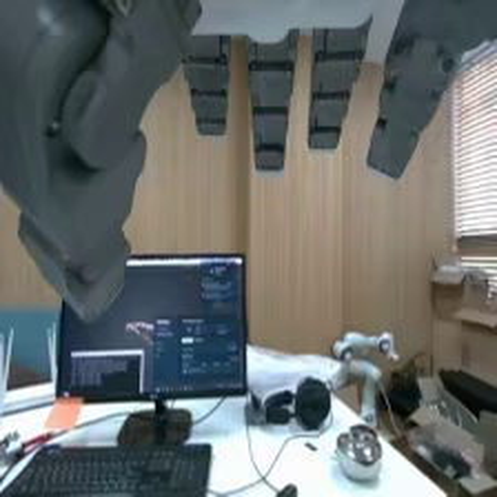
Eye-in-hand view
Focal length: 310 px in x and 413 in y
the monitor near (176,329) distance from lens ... 92 centimeters.
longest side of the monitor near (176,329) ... 55 centimeters.
